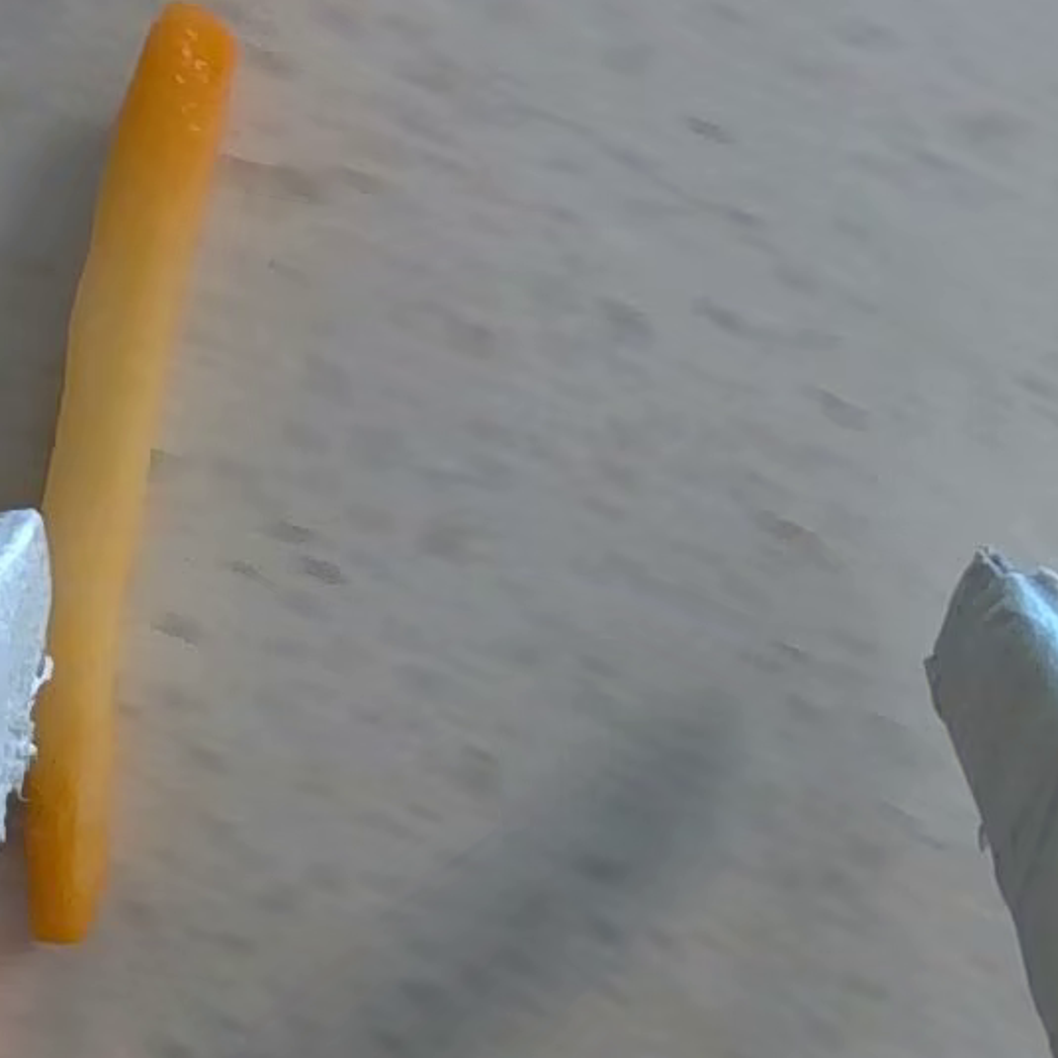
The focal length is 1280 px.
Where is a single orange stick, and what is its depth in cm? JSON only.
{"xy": [113, 438], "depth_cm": 12.9}
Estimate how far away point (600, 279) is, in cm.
13.1
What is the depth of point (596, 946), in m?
0.151
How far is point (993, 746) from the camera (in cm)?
10.9
